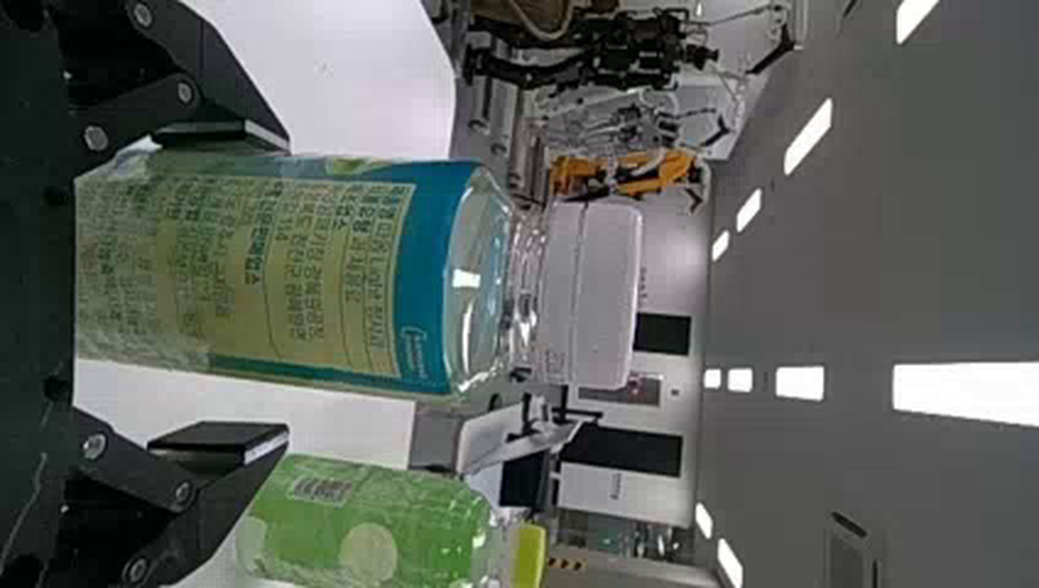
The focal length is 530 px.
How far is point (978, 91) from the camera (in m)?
2.84
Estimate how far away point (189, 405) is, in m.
0.23
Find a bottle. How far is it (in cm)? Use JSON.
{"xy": [322, 273], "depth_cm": 10.2}
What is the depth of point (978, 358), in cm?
261.3
